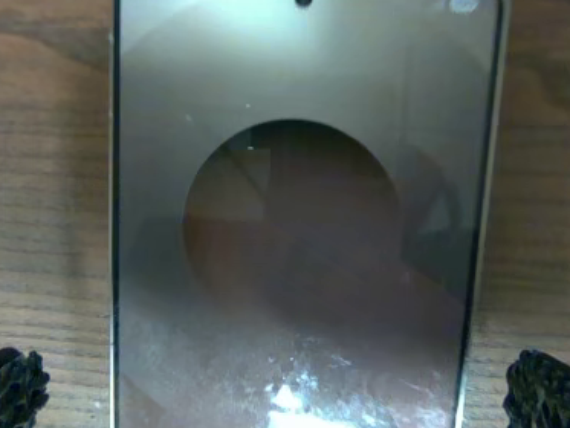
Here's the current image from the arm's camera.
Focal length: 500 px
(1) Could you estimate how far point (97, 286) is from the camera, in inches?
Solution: 4.5 inches
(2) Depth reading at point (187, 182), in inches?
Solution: 4.0 inches
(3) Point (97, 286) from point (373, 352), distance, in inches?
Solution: 2.6 inches
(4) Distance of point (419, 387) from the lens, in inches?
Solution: 4.4 inches
